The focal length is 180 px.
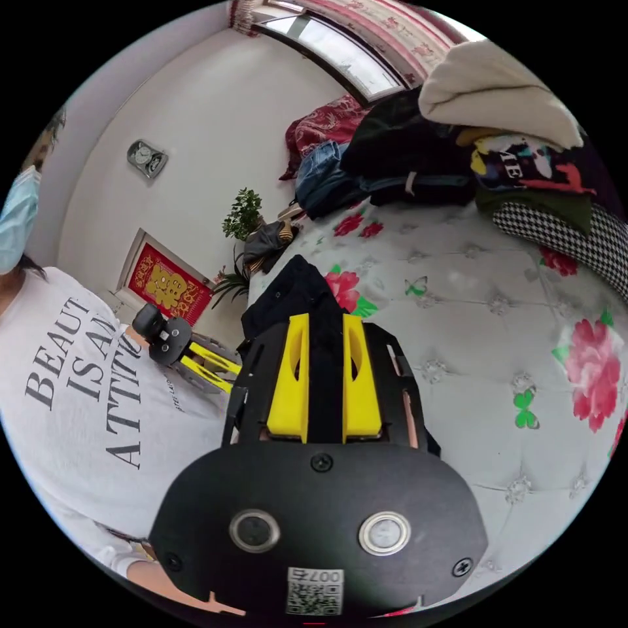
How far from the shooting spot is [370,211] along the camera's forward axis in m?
0.618

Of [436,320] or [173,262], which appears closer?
[436,320]

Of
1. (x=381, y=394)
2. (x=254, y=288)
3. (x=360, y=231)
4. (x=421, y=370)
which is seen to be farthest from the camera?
(x=254, y=288)

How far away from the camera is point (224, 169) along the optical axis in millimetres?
1346

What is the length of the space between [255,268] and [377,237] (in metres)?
0.808

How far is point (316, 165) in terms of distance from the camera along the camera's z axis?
0.663 meters

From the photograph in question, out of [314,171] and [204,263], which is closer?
[314,171]

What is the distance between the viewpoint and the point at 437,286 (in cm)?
28.7

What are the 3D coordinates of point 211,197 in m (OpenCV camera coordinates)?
(-1.045, -1.242, 1.450)

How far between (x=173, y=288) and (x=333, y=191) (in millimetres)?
2296

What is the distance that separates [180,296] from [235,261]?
1.109 meters

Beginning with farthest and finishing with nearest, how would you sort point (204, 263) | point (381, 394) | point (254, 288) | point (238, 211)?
1. point (204, 263)
2. point (238, 211)
3. point (254, 288)
4. point (381, 394)

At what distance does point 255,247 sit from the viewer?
3.363 ft

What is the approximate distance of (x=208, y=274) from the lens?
1.858 m

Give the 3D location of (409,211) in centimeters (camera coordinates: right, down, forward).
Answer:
(29.0, -32.9, 46.0)

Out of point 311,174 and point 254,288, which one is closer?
point 311,174

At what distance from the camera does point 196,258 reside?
1.724m

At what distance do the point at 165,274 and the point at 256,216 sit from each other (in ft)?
5.035

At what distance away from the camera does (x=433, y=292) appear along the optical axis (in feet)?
0.946

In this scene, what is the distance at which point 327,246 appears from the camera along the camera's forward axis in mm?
677

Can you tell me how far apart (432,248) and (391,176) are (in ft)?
0.980

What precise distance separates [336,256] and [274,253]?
1.823 feet

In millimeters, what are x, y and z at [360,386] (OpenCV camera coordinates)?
(19, 28, 72)
